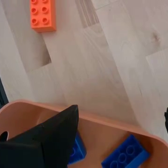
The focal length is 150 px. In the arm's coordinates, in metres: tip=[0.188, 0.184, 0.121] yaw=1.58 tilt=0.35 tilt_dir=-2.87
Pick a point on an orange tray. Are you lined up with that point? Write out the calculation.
Orange tray: pixel (100, 132)
Spot straight below the gripper: (120, 94)
Error right in the picture ≈ -0.032 m
Error up in the picture ≈ -0.060 m
Picture right, in the arm's axes = (cos(yaw), sin(yaw)) = (cos(1.58), sin(1.58)) = (-0.009, 1.000)
Picture up, in the arm's axes = (-sin(yaw), cos(yaw)) = (-1.000, -0.009)
Move = error right × picture right + error up × picture up = -0.032 × (-0.009, 1.000) + (-0.060) × (-1.000, -0.009) = (0.060, -0.031) m
Target = tip + move = (0.188, 0.184) + (0.060, -0.031) = (0.248, 0.153) m
Distance to move = √(0.060² + (-0.031)²) = 0.068 m
Lined up (within 0.02 m)? 0.068 ≥ 0.02, so no
